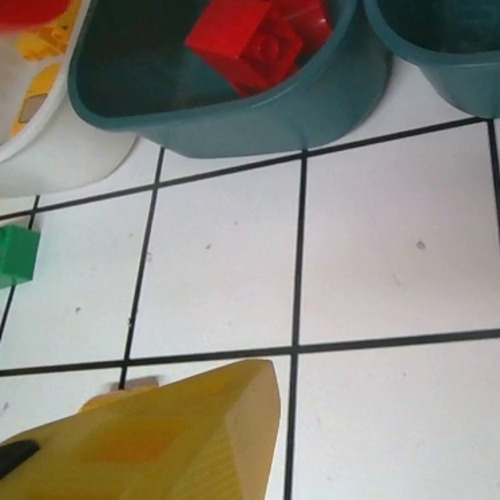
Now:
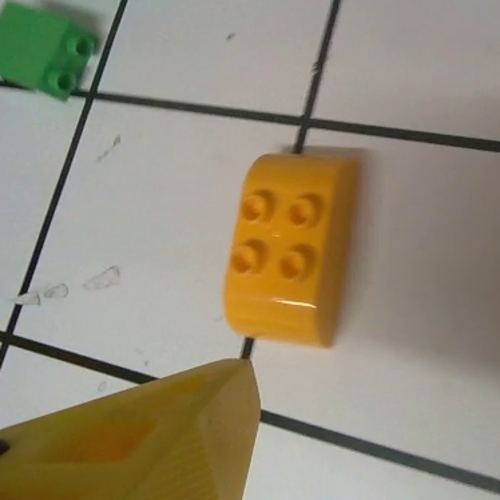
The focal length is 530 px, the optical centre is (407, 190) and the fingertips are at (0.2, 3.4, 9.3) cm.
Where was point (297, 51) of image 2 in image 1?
[118, 311]
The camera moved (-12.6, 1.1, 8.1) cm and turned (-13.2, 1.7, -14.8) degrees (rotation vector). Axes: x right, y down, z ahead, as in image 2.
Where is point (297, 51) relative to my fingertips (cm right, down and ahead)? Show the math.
Same point in image 1: (118, 311)
Lens distortion: small
Without the rotation = (118, 311) rotated by (13.2, -1.7, 14.8) degrees = (94, 109)
Shift in x = 94 - 297 = -203 px
Pixels from centre = 94 - 407 = -313 px
Depth = (focal length * move right - pixels from centre * move ahead) / shift = (530 * (-12.6) - (-313) * 8.1) / (-203) = (-6678 - (-2535.3)) / (-203) = -4142.7 / (-203) = 20.4 cm
Right of the camera = (x - centre x) * depth / focal length = (297 - 407) * 20.4 / 530 = -4.2 cm
Down from the camera = (y - centre y) * depth / focal length = (51 - 190) * 20.4 / 530 = -5.4 cm
Offset = (right, down, depth) - fingertips = (-4.2, -5.4, 20.4) - (0.2, 3.4, 9.3) = (-4.4, -8.8, 11.1) cm
Between the fingers? no
